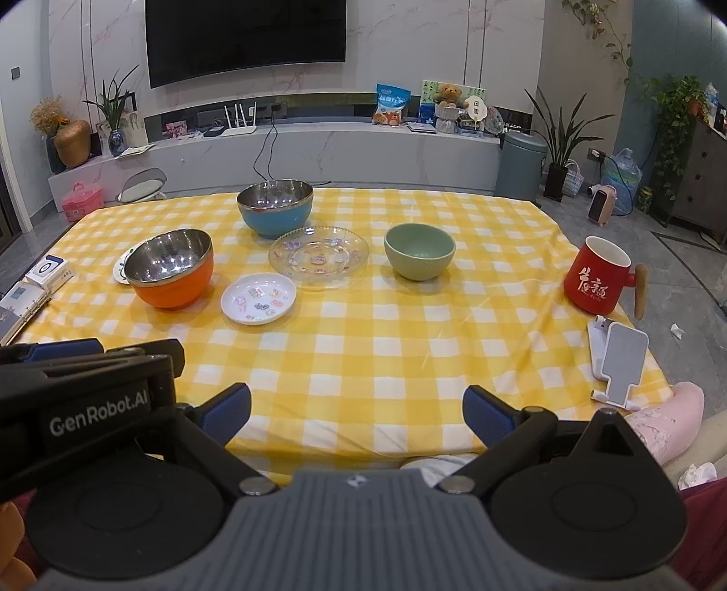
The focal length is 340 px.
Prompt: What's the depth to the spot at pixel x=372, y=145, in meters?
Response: 1.701 m or so.

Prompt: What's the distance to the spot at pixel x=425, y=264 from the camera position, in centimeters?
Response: 42.5 cm, roughly.

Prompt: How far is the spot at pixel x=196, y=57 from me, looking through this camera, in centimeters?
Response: The camera is 142.9 cm from the spot at pixel x=196, y=57.

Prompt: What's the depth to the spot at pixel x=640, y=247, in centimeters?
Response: 148.2 cm, roughly.

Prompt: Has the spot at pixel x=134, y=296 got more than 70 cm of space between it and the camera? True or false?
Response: False.

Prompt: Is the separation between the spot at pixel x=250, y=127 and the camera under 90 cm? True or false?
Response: False.

